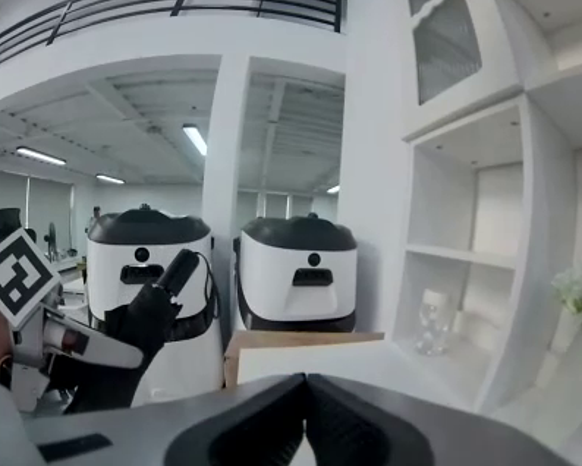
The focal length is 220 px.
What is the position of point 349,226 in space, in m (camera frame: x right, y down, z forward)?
(0.385, -0.048, 1.420)

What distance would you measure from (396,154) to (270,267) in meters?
0.760

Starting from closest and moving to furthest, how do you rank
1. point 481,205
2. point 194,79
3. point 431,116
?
1. point 431,116
2. point 481,205
3. point 194,79

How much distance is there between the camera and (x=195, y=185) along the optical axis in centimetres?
589.0

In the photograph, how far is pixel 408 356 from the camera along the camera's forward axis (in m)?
0.389

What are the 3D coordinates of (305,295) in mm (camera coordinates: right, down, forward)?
(57, 247, 845)

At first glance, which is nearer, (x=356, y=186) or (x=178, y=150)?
(x=356, y=186)

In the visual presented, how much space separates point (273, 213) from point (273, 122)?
2.691 meters

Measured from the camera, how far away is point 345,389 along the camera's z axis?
0.078 metres

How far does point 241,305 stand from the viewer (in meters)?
0.894

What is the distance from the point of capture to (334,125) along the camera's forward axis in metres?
3.099

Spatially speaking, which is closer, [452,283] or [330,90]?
[452,283]

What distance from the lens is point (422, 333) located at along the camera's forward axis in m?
0.388

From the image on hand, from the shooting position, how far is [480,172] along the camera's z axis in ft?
1.585

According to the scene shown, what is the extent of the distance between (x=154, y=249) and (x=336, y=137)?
3424 mm

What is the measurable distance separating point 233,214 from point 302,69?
135.9 cm

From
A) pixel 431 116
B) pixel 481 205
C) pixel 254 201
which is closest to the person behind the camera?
pixel 431 116

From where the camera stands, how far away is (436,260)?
0.470 meters

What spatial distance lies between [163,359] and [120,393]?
0.743 meters

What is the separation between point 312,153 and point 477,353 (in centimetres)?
435.0

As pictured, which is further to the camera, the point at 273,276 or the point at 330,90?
the point at 330,90

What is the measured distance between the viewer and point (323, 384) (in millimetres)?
83

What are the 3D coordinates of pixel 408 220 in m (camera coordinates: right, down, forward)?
(0.261, -0.033, 0.454)
